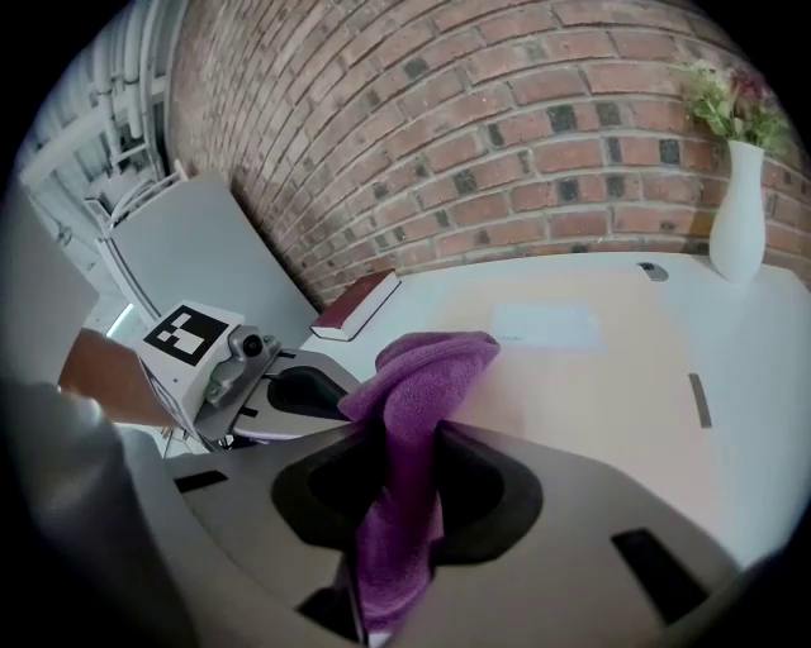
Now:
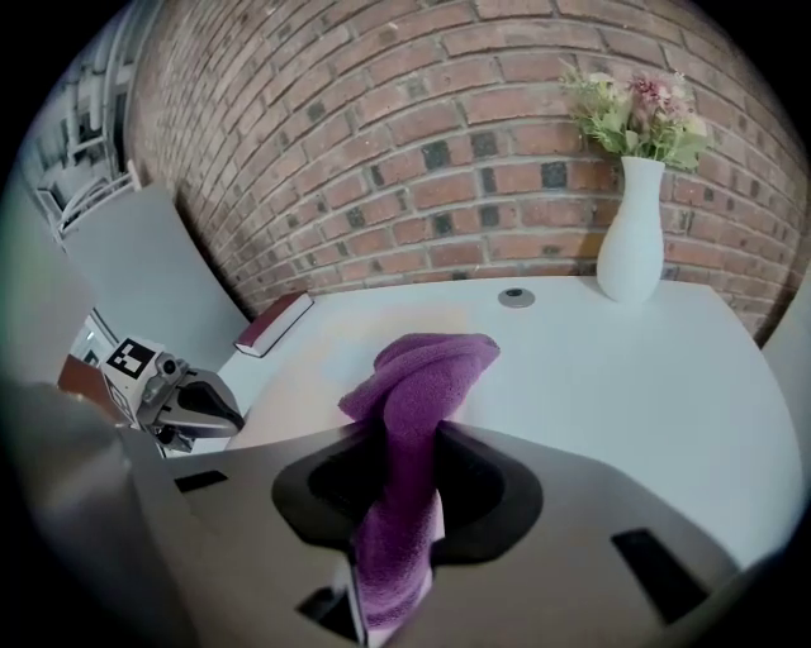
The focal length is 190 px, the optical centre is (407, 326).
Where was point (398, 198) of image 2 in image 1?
[520, 159]
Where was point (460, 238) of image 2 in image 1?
[585, 207]
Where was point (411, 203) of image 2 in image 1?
[534, 166]
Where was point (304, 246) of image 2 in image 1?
[393, 218]
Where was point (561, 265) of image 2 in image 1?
[675, 242]
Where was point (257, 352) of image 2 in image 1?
[345, 335]
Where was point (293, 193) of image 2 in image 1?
[384, 157]
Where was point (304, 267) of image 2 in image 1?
[389, 244]
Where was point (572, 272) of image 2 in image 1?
[683, 250]
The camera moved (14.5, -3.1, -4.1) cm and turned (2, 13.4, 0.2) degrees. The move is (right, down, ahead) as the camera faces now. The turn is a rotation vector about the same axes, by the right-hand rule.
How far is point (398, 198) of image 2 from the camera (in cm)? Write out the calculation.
Match in image 1: (520, 159)
Lens distortion: too large to triangulate
Depth ≈ 31.8 cm
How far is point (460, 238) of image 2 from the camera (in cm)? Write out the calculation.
Match in image 1: (585, 207)
Lens distortion: too large to triangulate
Depth ≈ 33.6 cm
